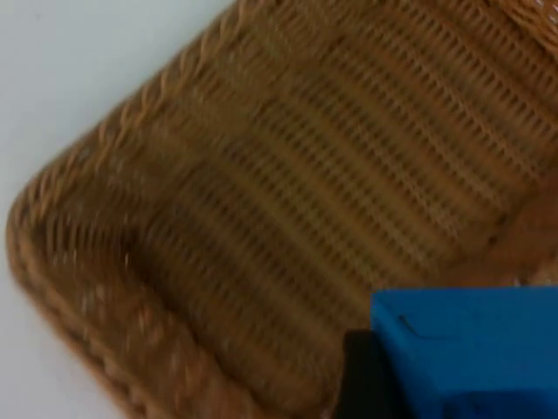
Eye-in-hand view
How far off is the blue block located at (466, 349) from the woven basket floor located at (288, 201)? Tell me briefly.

Estimated: 186 mm.

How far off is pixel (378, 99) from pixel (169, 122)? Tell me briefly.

Estimated: 111 mm.

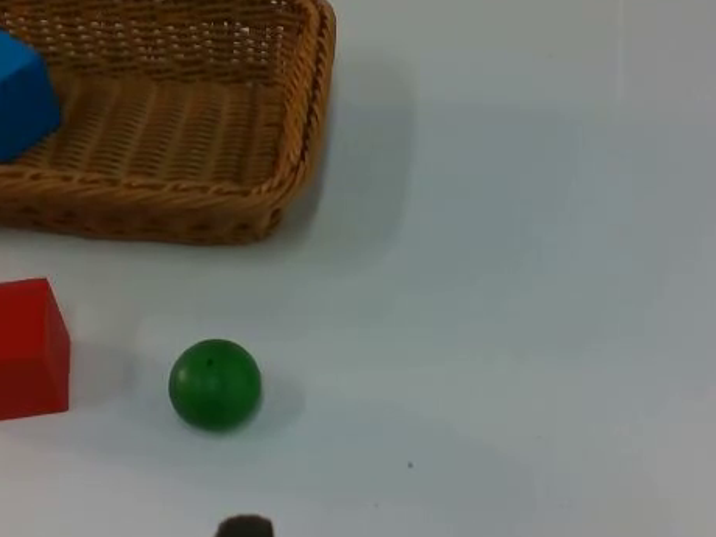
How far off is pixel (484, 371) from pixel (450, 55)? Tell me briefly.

Estimated: 269 mm.

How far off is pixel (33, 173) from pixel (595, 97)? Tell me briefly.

Estimated: 353 mm.

